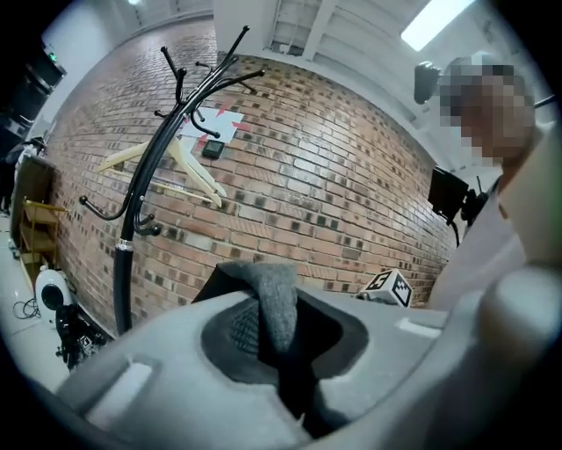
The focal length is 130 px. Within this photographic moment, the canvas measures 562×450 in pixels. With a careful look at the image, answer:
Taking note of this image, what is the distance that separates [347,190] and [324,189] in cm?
14.2

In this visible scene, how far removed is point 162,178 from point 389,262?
1355 millimetres

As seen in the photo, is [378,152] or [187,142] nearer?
[187,142]

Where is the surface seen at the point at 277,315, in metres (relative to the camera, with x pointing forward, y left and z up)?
(0.084, 0.003, -0.066)

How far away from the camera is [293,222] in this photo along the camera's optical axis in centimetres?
58.8

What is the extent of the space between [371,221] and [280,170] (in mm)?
581

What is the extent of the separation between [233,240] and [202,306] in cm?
49.3

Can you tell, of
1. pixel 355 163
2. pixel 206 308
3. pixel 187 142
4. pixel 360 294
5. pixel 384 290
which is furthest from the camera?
pixel 355 163

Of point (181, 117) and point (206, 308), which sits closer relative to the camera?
point (206, 308)

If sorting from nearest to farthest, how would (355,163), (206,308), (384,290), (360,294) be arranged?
(206,308) → (384,290) → (360,294) → (355,163)

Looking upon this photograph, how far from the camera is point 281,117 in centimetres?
61.9

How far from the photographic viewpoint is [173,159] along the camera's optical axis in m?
0.503

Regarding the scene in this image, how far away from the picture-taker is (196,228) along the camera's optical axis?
20.12 inches

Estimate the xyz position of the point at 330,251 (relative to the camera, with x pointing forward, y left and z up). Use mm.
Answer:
(612, -242, -137)

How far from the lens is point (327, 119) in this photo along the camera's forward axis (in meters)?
0.677

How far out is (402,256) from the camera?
720 millimetres

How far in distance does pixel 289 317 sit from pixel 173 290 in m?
0.670

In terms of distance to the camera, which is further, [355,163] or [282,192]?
[355,163]

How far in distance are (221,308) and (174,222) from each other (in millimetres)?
607

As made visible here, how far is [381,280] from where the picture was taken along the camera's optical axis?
21.1cm

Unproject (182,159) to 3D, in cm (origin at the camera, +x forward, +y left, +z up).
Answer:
(31.0, 28.5, 18.6)

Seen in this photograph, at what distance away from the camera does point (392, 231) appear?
0.706 m

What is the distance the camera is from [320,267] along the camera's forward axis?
59.8 centimetres
